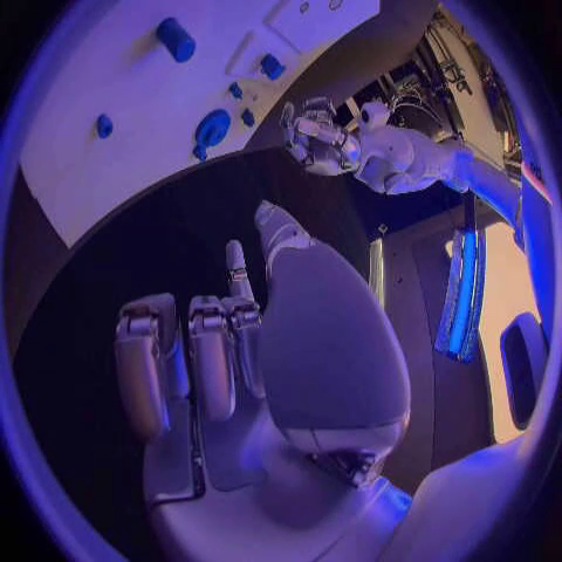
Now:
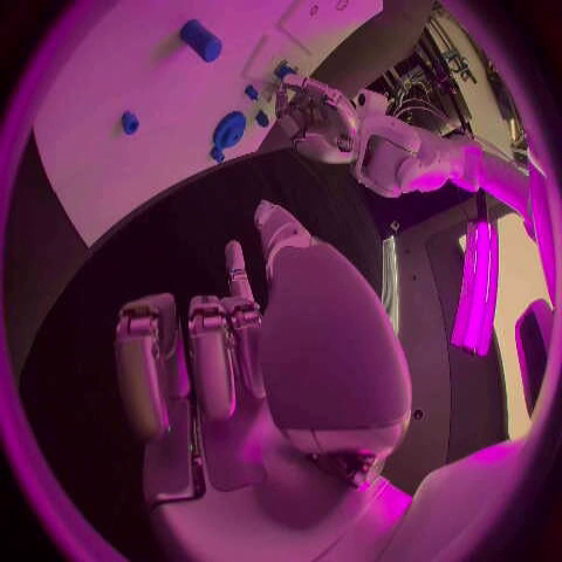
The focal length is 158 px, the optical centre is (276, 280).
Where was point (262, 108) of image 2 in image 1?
[248, 106]
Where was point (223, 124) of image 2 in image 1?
[205, 123]
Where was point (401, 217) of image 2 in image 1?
[389, 220]
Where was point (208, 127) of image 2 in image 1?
[190, 125]
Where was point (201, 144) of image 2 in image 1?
[184, 144]
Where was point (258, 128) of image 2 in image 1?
[243, 127]
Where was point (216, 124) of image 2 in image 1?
[198, 123]
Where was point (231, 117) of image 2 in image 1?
[214, 116]
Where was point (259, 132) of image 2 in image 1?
[245, 131]
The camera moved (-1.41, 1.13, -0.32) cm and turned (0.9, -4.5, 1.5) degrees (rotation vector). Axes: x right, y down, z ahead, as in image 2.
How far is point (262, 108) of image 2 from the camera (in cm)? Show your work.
Match in image 1: (248, 106)
Lens distortion: too large to triangulate
Estimated depth: about 22.5 cm
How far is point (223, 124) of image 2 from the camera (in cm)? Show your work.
Match in image 1: (205, 123)
Lens distortion: too large to triangulate
Estimated depth: about 18.7 cm
